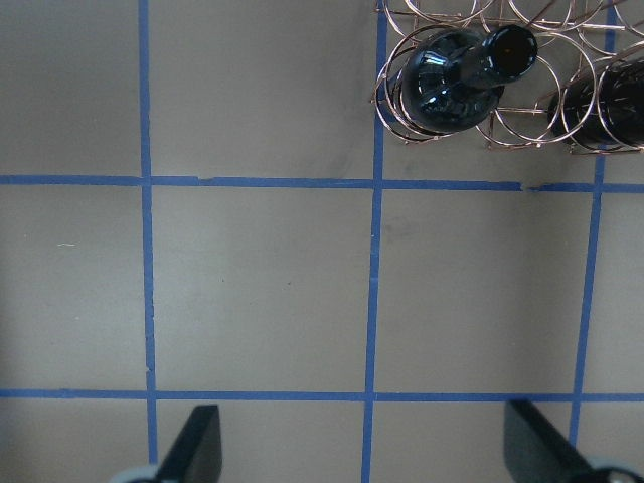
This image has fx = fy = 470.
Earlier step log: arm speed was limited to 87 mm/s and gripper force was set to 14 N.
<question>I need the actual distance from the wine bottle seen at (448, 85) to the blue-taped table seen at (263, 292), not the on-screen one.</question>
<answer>about 29.9 centimeters</answer>
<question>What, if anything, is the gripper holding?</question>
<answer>Nothing</answer>
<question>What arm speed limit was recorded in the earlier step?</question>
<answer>87 mm/s</answer>
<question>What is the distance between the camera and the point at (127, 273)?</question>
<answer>about 50.2 centimeters</answer>
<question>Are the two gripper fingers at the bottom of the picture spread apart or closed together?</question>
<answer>Spread apart</answer>
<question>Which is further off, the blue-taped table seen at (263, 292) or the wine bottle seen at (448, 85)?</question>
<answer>the blue-taped table</answer>
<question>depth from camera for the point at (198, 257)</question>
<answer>about 50.1 centimeters</answer>
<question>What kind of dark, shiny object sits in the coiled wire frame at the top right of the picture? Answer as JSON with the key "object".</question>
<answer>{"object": "bottle"}</answer>
